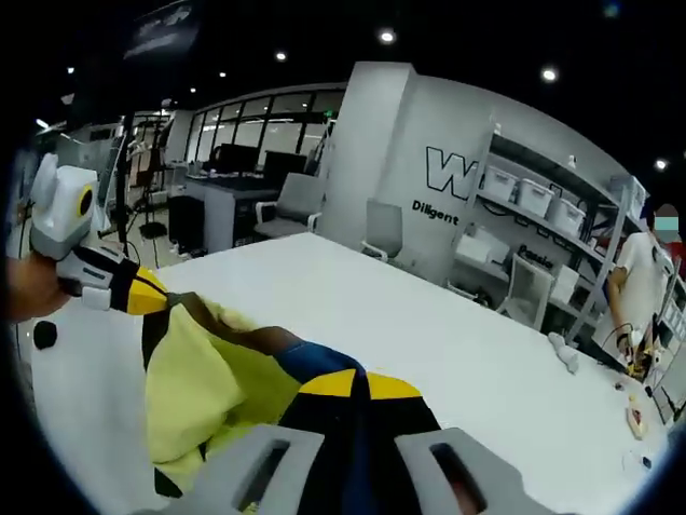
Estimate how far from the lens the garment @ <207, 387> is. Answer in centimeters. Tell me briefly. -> Seen from the camera, the garment @ <207, 387> lies at a depth of 13.8 cm.
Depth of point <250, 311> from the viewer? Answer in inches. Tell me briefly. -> Point <250, 311> is at a depth of 17.9 in.
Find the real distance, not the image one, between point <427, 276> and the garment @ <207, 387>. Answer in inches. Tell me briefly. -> Straight-line distance, point <427, 276> to the garment @ <207, 387>: 99.5 in.
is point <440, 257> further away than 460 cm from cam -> nope
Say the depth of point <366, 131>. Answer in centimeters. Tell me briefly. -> In camera coordinates, point <366, 131> has a depth of 217.8 cm.
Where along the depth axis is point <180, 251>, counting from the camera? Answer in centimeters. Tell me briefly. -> Point <180, 251> appears at a camera distance of 202.1 cm.
